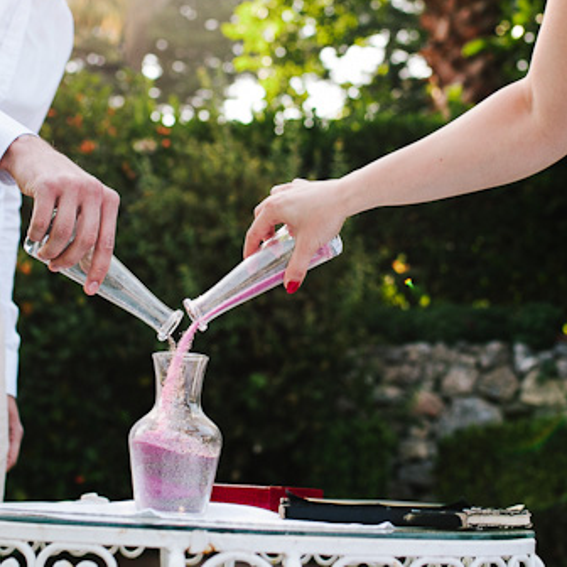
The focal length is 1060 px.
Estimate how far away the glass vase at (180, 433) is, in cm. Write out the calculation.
Edges: (172, 351), (172, 513)
Physical span ≈ 31.4 cm
Apparent span = 513 − 351 = 162 px
Distance from the camera = focal length × physical span ÷ apparent span = 1060 × 31.4 ÷ 162 = 205.5 cm
